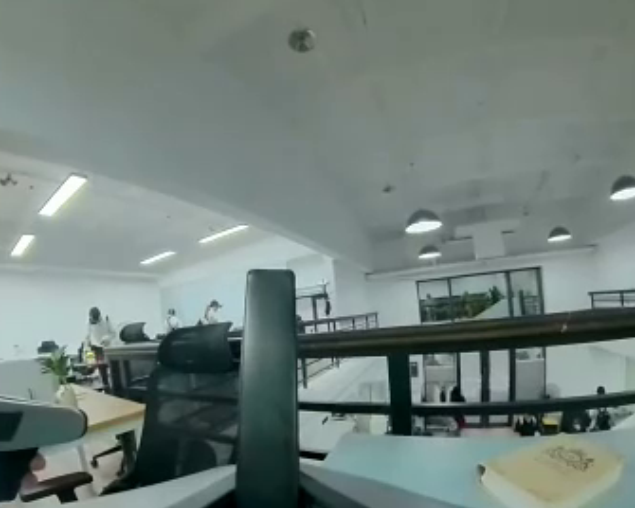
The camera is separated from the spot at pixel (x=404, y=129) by 3.72 m.
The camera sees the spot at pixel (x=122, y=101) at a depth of 1.67 m.
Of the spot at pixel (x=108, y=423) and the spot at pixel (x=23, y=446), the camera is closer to the spot at pixel (x=23, y=446).
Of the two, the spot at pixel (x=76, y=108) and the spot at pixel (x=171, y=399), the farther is the spot at pixel (x=76, y=108).
